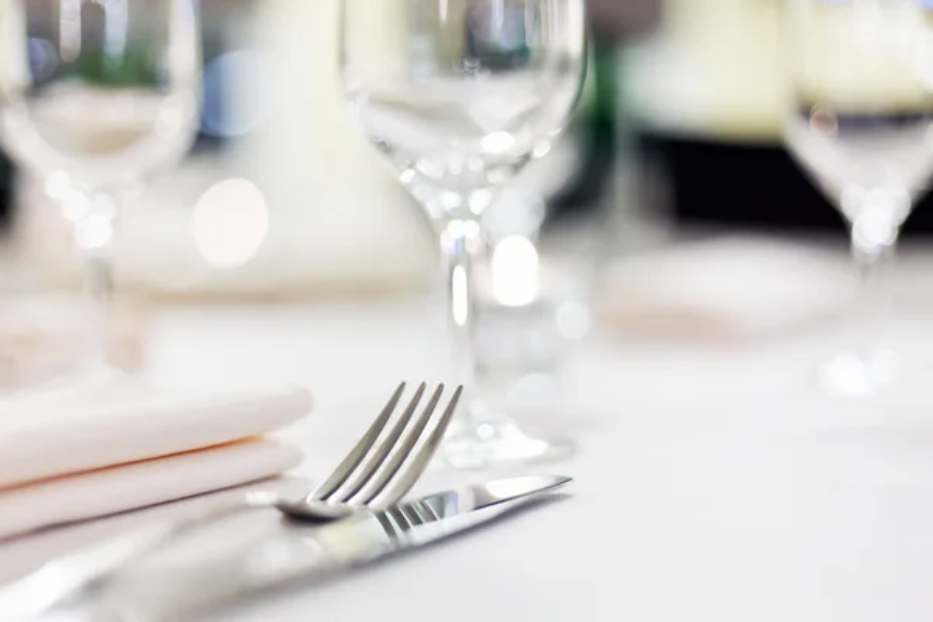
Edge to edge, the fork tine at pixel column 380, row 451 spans 0.005 m.
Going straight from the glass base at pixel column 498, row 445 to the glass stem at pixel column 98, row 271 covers 0.246 m.
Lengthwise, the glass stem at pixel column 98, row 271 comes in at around 0.077 m.
